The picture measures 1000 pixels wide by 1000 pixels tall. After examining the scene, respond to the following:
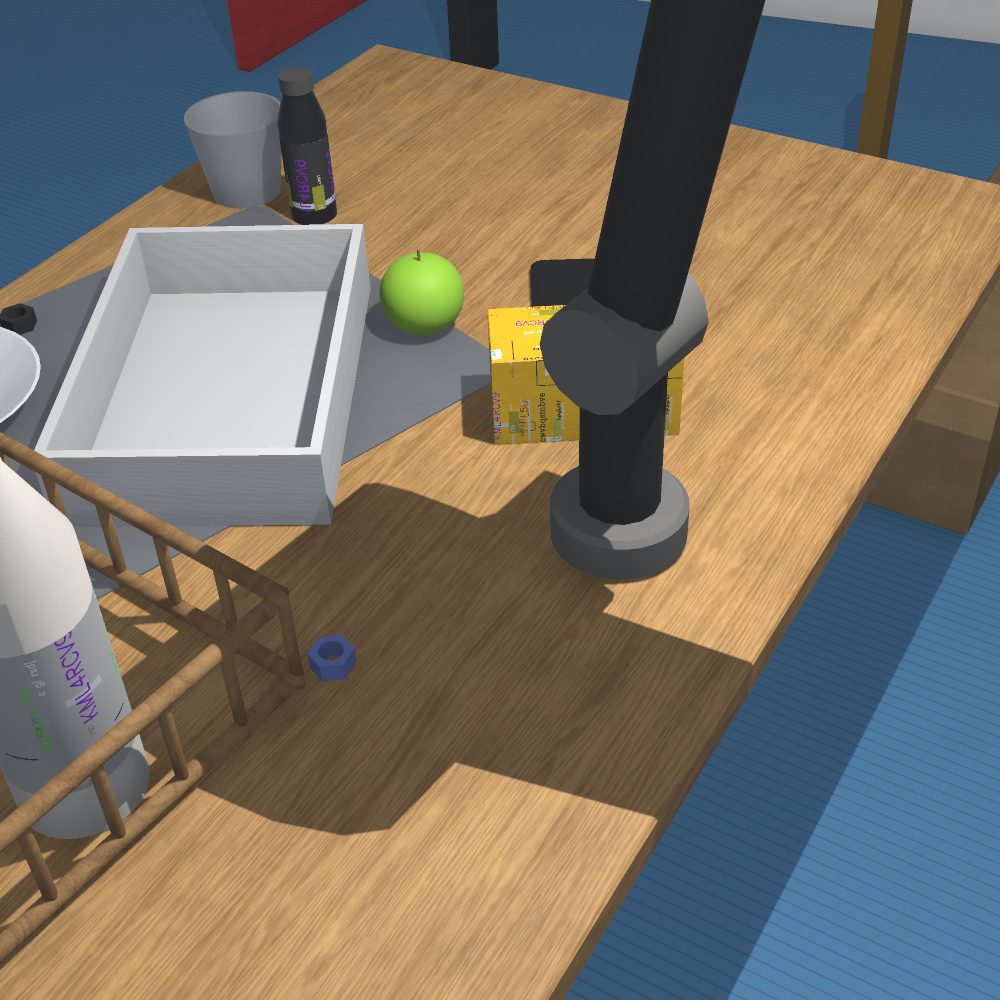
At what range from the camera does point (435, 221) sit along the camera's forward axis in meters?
1.293

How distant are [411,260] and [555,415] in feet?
0.639

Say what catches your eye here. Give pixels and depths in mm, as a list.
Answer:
- cup (241, 156): 1278 mm

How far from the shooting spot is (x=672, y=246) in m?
0.773

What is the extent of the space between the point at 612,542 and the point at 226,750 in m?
0.277

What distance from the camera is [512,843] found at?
2.554ft

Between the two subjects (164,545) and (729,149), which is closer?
(164,545)

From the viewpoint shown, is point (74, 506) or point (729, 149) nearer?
point (74, 506)

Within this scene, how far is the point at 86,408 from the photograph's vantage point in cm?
103.7

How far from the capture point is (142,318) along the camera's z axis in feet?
3.871

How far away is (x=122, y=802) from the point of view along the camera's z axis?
79.1 centimetres

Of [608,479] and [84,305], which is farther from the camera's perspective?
[84,305]

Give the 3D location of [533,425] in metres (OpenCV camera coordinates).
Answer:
(0.025, -0.055, 1.033)

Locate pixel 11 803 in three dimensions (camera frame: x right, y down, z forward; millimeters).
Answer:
(-283, 176, 811)

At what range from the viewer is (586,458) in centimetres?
90.1

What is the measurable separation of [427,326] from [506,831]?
47.3 centimetres

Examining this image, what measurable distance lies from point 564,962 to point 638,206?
40.1 cm

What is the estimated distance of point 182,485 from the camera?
0.960 meters
